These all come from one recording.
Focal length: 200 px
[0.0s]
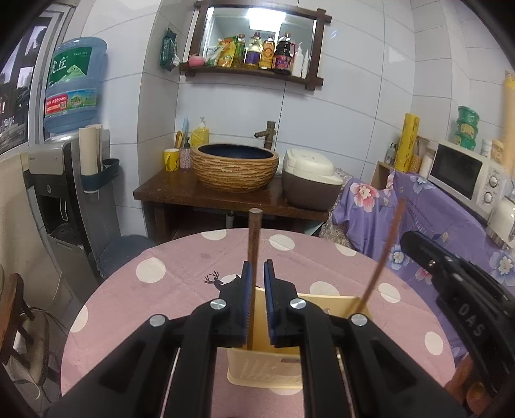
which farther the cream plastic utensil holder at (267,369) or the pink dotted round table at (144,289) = pink dotted round table
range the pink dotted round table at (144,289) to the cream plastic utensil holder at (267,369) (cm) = 28.5
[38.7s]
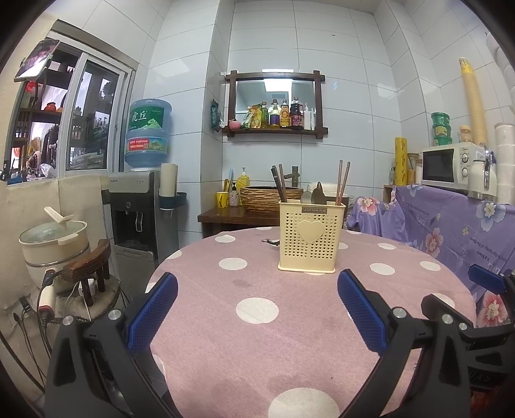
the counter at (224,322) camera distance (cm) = 26.3
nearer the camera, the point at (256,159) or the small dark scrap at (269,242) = small dark scrap at (269,242)
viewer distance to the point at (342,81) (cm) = 122.3
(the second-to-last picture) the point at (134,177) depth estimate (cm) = 72.2
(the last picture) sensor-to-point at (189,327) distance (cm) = 24.2
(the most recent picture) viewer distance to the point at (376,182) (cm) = 135.5
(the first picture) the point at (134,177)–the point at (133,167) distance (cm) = 4.5
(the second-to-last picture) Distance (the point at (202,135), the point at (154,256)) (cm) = 77.6
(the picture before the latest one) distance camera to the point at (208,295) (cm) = 34.3
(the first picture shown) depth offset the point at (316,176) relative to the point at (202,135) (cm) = -32.1
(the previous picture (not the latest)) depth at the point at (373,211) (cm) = 71.0
